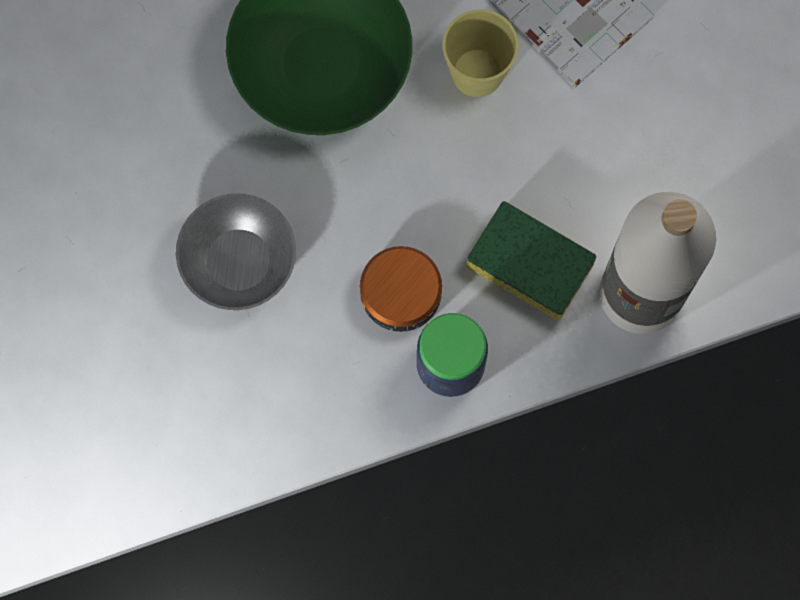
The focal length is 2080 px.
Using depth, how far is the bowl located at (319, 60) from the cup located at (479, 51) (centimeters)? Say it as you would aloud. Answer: seventeen centimetres
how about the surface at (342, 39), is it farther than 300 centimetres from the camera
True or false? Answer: false
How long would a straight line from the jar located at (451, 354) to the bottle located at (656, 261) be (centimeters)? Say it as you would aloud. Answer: twenty-five centimetres
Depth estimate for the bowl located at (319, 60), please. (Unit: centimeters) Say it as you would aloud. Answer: two hundred twenty-two centimetres
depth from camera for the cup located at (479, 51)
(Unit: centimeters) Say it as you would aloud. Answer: two hundred twenty-two centimetres
